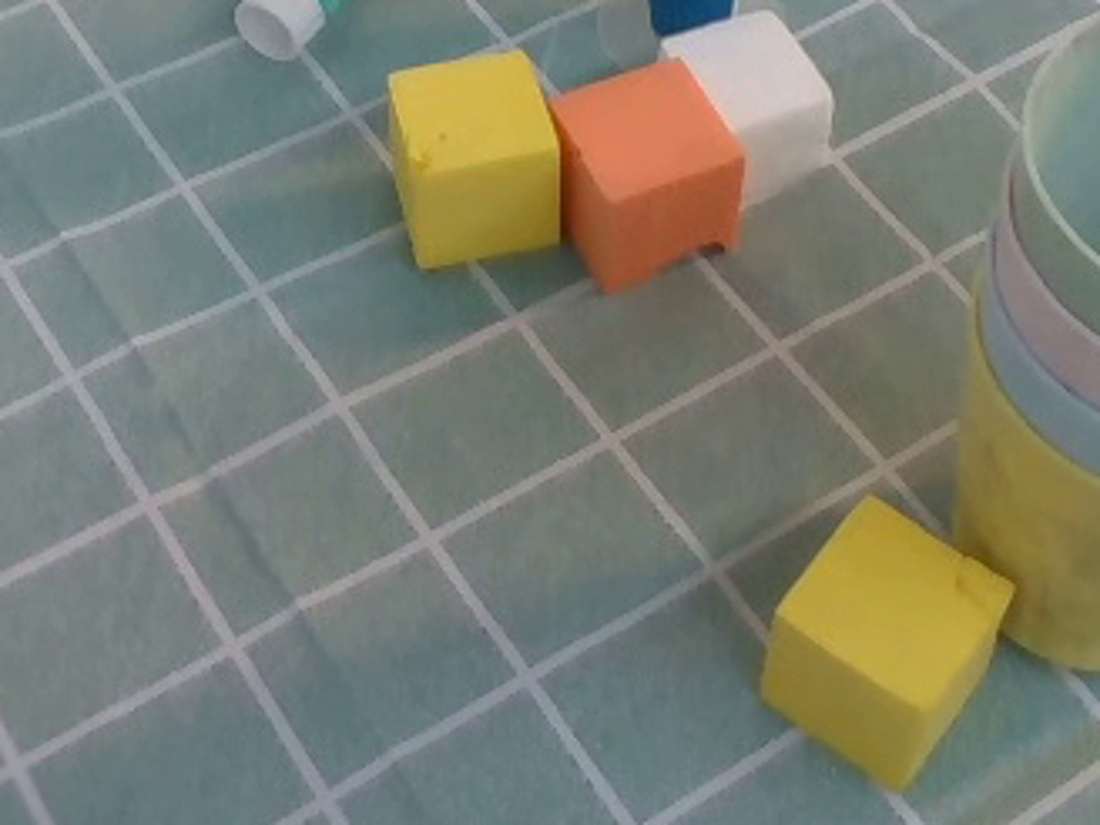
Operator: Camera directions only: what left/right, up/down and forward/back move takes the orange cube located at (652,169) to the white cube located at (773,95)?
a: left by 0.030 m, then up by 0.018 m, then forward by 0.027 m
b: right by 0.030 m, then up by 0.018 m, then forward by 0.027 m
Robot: b
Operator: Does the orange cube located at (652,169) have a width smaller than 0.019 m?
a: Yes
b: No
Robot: b
